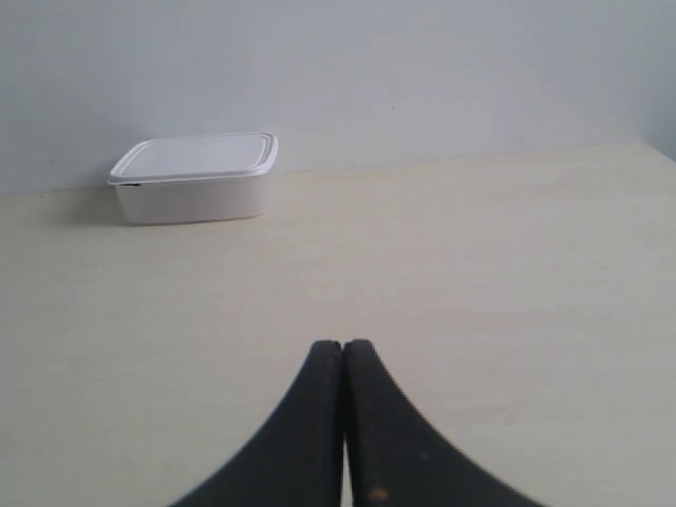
| depth at point <643, 199> | 23 inches |
| farther-by point <487, 157> vs point <221, 370> | 12 inches |
| depth of point <29, 361> | 17 inches |
| point <491, 137> z-depth | 28 inches |
